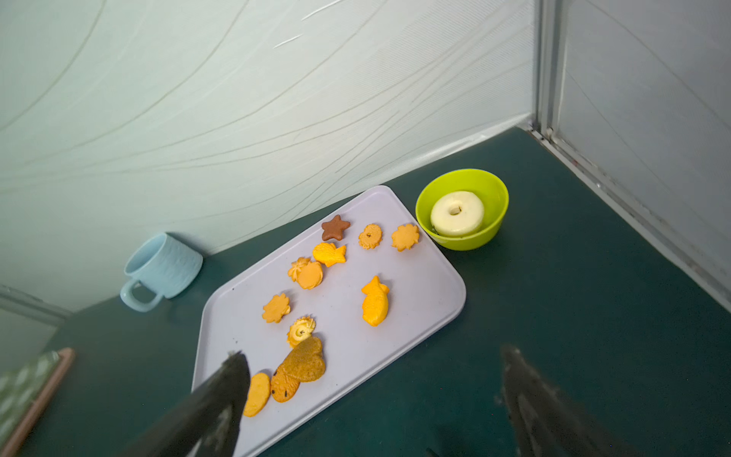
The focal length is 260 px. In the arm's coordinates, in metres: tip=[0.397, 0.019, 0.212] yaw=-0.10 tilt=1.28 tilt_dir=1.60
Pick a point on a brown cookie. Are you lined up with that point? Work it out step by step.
Brown cookie: at (285, 386)
Spot straight below the gripper: (461, 448)
Error right in the image ≈ -0.197 m
Error up in the image ≈ 0.060 m
Image right, in the arm's axes = (cos(yaw), sin(yaw)) = (cos(-0.10), sin(-0.10)) = (0.995, -0.100)
Image up, in the arm's axes = (-sin(yaw), cos(yaw)) = (0.100, 0.995)
Move = error right × image right + error up × image up = -0.197 × (0.995, -0.100) + 0.060 × (0.100, 0.995) = (-0.190, 0.079) m
Goal = tip + move = (0.397, 0.019) + (-0.190, 0.079) = (0.207, 0.098) m
Length of the move = √((-0.190)² + 0.079²) = 0.206 m
Lined up (within 0.02 m)? 0.206 ≥ 0.02, so no
